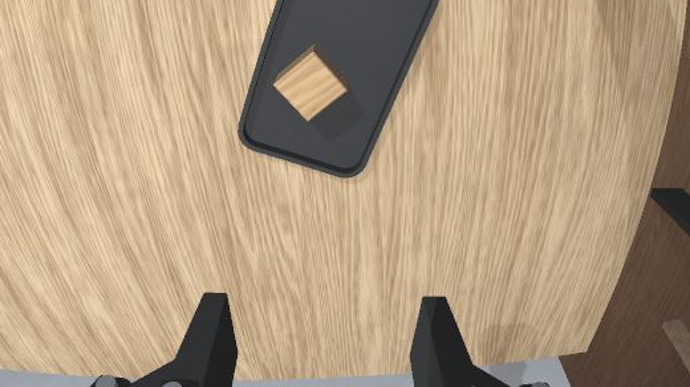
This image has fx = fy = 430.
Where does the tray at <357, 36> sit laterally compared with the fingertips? 2.3 centimeters to the right
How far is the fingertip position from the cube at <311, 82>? Roughly 23.5 centimeters
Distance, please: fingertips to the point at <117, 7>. Roughly 33.8 centimeters
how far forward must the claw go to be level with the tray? Roughly 27.4 centimeters
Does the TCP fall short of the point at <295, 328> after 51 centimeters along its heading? Nope
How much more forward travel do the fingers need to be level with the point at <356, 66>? Roughly 27.4 centimeters
